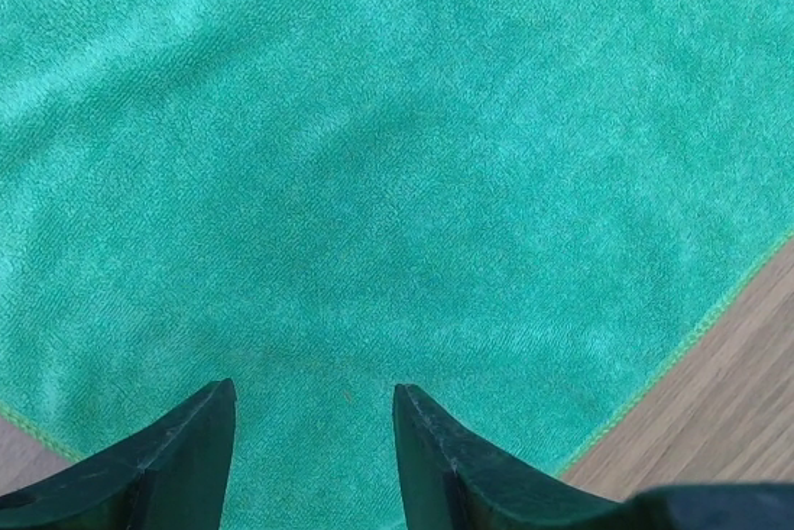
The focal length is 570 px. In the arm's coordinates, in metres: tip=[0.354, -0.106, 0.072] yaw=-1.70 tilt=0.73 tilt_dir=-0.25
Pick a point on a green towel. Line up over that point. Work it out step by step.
Green towel: at (320, 191)
Spot straight below the gripper: (303, 351)
Error right in the image ~ 0.007 m
Error up in the image ~ 0.056 m
Image right, in the arm's axes = (cos(yaw), sin(yaw)) = (cos(-1.70), sin(-1.70)) = (-0.129, -0.992)
Image up, in the arm's axes = (-sin(yaw), cos(yaw)) = (0.992, -0.129)
Move = error right * image right + error up * image up = 0.007 * (-0.129, -0.992) + 0.056 * (0.992, -0.129) = (0.055, -0.014) m
Goal = tip + move = (0.354, -0.106) + (0.055, -0.014) = (0.409, -0.120) m
Length of the move = sqrt(0.055**2 + (-0.014)**2) = 0.057 m
Lined up to begin with (within 0.02 m)? 0.057 >= 0.02, so no
